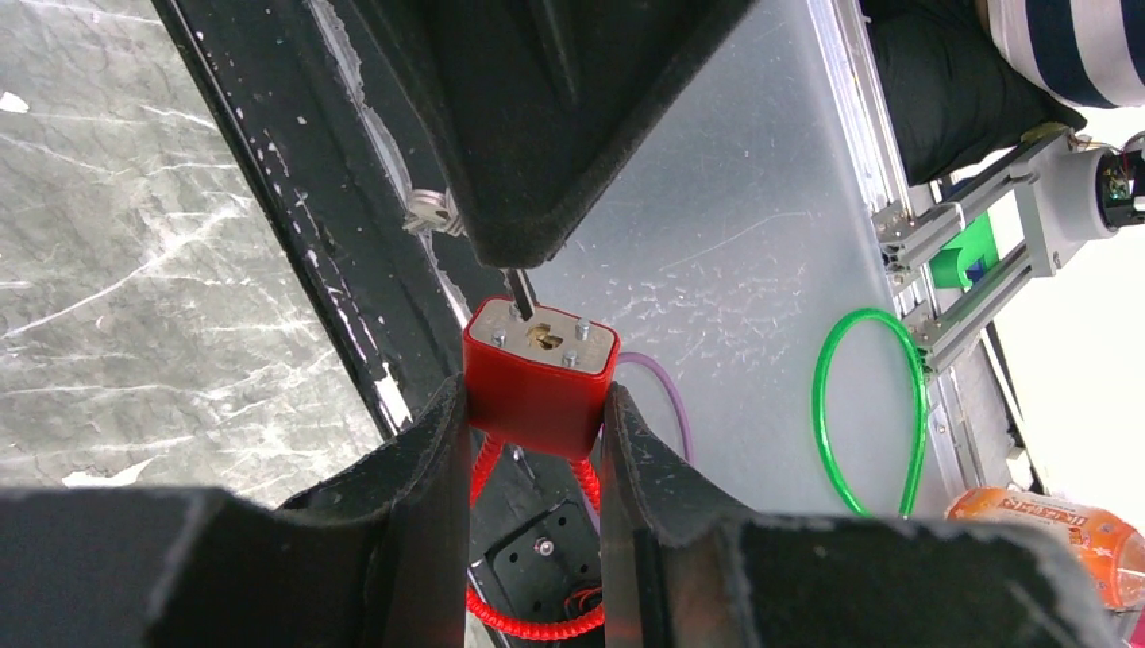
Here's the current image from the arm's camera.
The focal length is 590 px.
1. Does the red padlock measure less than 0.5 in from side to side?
no
